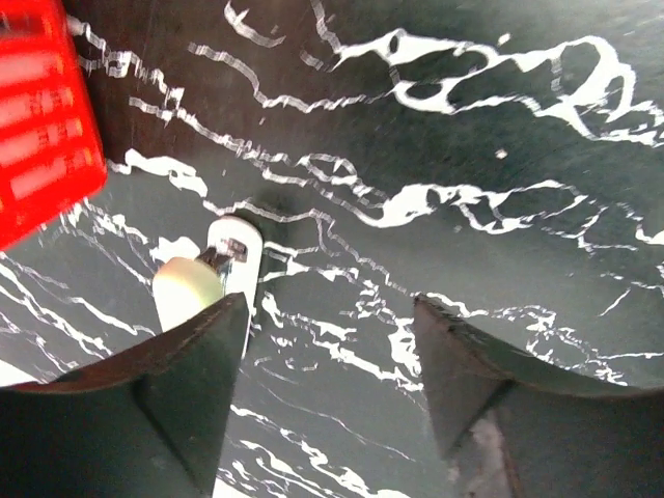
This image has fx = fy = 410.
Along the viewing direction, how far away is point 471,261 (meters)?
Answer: From the lens, point 471,261 is about 0.178 m away.
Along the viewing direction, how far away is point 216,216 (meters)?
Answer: From the lens, point 216,216 is about 0.218 m away.
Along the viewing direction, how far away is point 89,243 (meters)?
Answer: From the lens, point 89,243 is about 0.268 m away.
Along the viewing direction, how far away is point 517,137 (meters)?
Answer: From the lens, point 517,137 is about 0.148 m away.
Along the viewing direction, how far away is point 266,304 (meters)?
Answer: From the lens, point 266,304 is about 0.236 m away.
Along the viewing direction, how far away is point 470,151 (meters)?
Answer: From the lens, point 470,151 is about 0.156 m away.
